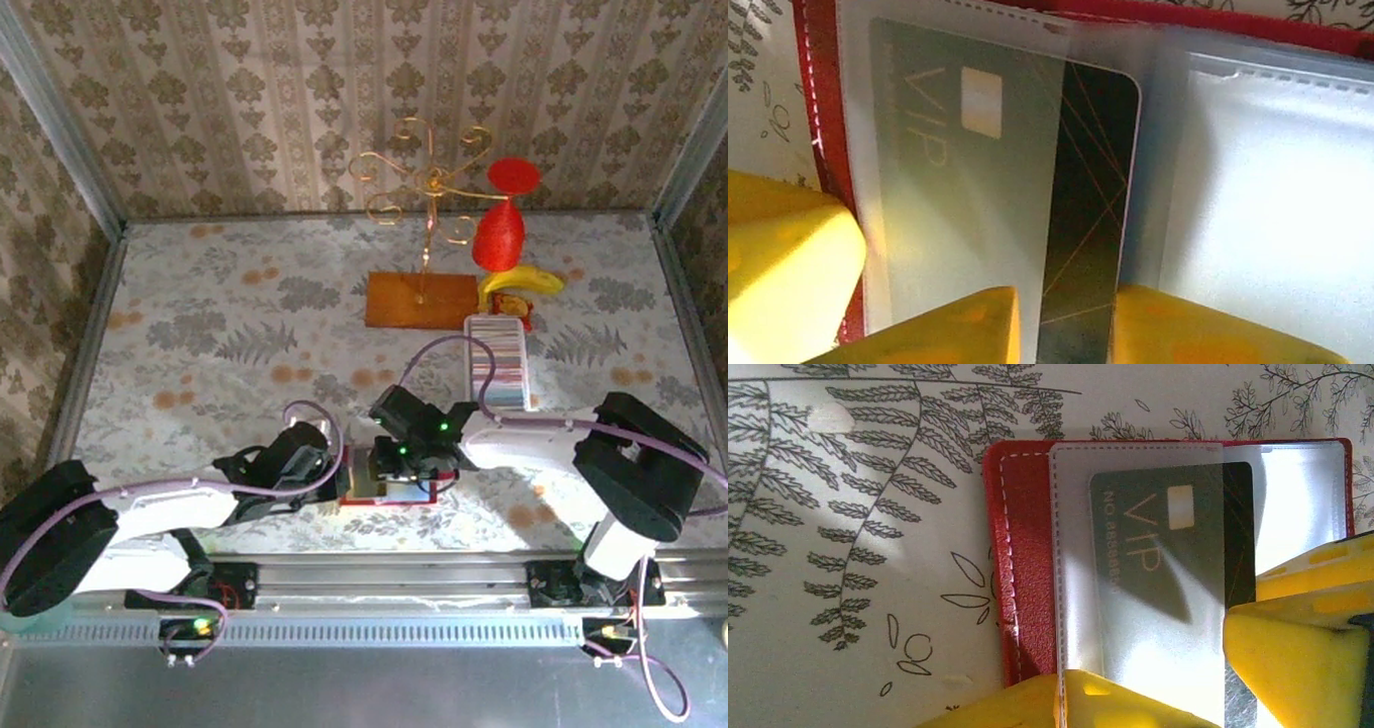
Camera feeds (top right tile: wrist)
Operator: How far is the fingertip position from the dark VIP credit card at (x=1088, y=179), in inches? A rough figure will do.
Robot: 1 inch
